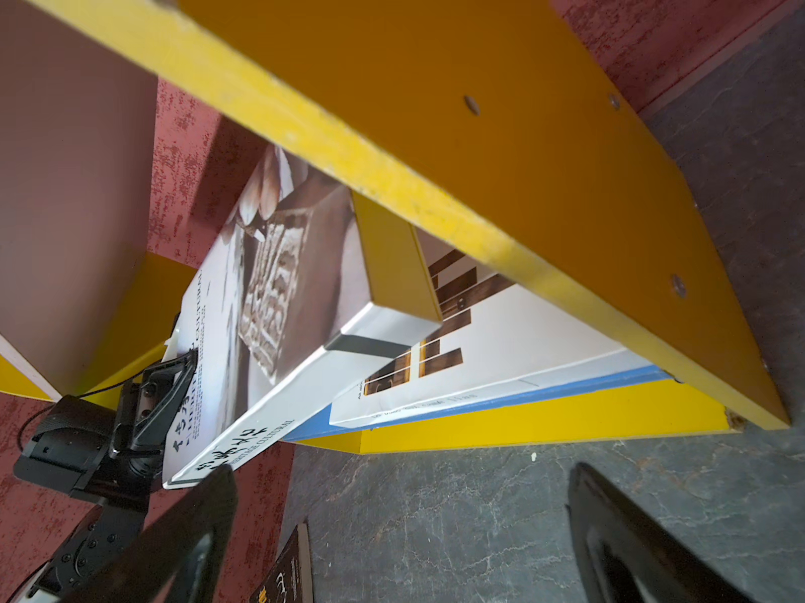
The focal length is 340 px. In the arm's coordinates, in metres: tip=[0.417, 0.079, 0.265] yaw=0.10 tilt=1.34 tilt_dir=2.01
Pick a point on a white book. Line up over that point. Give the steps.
White book: pixel (310, 300)
Where the gripper would land: (738, 551)
Offset right in the image ~ -0.028 m
Offset up in the image ~ 0.070 m
Image right, in the arm's axes = (cos(yaw), sin(yaw)) = (cos(0.10), sin(0.10)) = (0.995, 0.100)
Image up, in the arm's axes = (-sin(yaw), cos(yaw)) = (-0.100, 0.995)
Move = offset right * image right + offset up * image up = -0.028 * (0.995, 0.100) + 0.070 * (-0.100, 0.995) = (-0.035, 0.067) m
New position = tip + move = (0.417, 0.079) + (-0.035, 0.067) = (0.382, 0.146) m
Distance to move = sqrt((-0.035)**2 + 0.067**2) = 0.076 m
Already lined up (within 0.02 m)? 0.076 >= 0.02, so no
